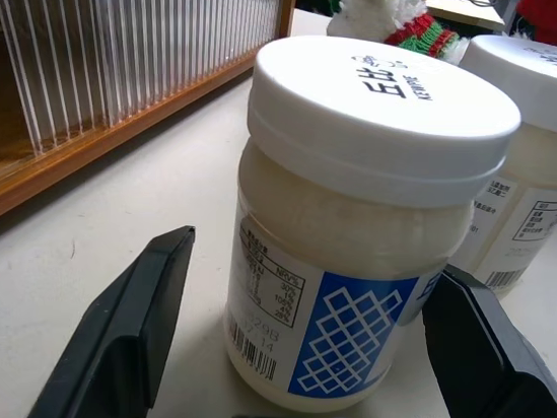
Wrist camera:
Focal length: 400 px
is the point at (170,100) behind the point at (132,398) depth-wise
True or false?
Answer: True
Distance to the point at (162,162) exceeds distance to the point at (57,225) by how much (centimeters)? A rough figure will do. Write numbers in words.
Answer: Five centimetres
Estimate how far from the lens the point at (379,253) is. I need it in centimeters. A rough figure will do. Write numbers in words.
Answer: Eight centimetres
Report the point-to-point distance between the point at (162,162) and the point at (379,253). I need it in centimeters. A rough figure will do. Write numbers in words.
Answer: Eighteen centimetres
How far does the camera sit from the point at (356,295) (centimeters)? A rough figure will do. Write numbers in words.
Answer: Eight centimetres
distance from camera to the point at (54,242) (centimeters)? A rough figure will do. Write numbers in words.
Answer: Seventeen centimetres
